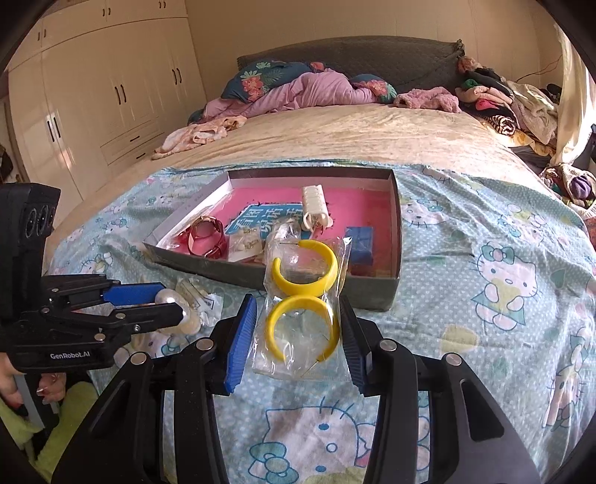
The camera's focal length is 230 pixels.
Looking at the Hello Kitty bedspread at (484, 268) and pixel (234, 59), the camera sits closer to the Hello Kitty bedspread at (484, 268).
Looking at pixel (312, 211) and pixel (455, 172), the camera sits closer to pixel (312, 211).
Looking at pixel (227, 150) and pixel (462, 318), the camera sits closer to pixel (462, 318).
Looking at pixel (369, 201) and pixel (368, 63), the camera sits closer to pixel (369, 201).
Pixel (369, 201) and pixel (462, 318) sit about 20.9 cm from each other.
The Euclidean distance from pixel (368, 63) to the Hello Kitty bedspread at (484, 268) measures 197.9 cm.
